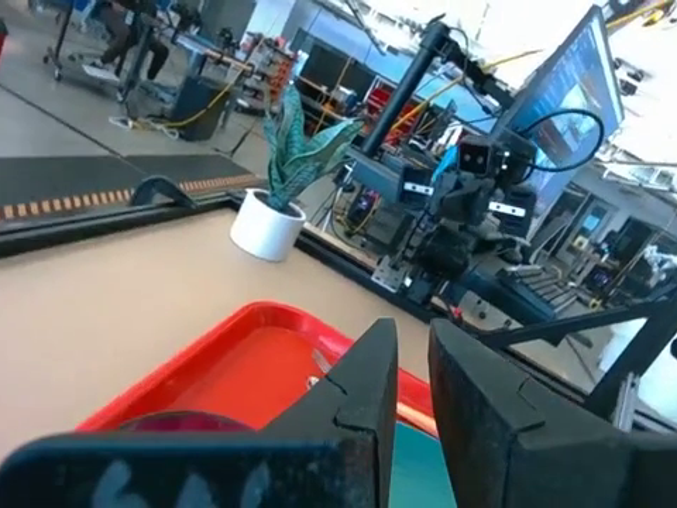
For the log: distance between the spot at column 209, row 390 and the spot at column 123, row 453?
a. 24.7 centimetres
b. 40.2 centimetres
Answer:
b
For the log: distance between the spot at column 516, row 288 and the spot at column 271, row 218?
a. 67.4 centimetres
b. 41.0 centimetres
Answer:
a
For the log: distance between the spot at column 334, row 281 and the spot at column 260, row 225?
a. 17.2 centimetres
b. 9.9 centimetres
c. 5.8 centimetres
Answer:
a
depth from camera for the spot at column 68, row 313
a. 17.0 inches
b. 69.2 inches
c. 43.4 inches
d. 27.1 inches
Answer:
a
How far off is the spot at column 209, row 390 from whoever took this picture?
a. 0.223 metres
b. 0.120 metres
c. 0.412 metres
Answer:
c
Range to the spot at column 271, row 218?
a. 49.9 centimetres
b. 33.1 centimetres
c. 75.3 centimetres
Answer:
c
